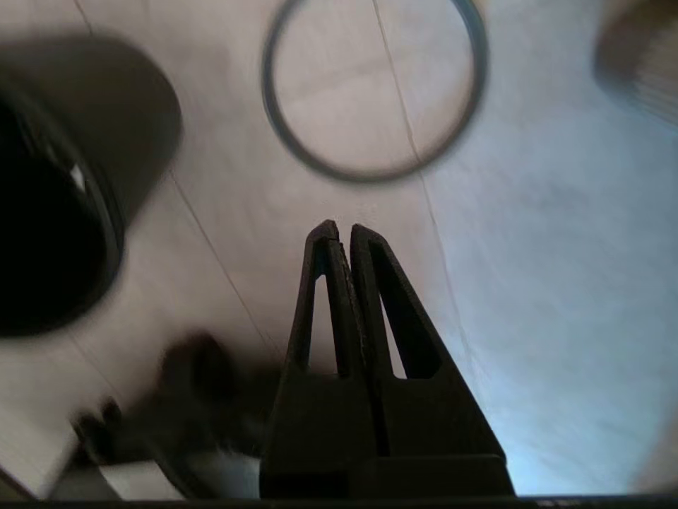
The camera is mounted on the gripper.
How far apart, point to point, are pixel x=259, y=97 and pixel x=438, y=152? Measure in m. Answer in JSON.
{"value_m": 0.232}

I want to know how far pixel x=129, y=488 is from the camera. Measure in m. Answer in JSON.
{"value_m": 0.522}

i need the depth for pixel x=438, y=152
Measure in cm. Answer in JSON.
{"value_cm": 58.1}

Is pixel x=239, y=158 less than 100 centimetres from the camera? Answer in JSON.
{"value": true}

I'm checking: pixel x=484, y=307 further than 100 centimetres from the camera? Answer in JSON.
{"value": false}

